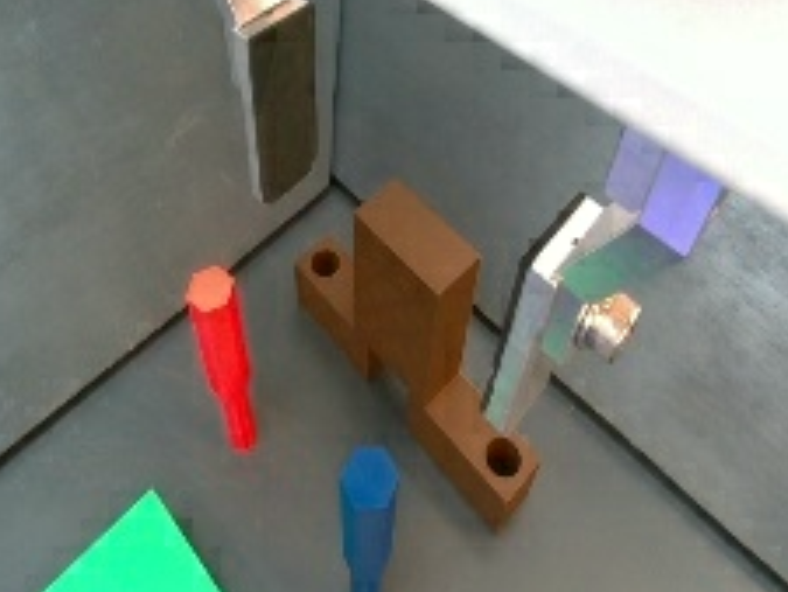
how long is the thing, the red peg located at <222, 352>
[A] 4 inches [B] 7 inches
[A]
The red peg located at <222, 352> width? Round it.
1 inch.
Tell me which of the blue peg located at <369, 527> and the red peg located at <222, 352> sits nearer to the lens.
[A] the blue peg [B] the red peg
[A]
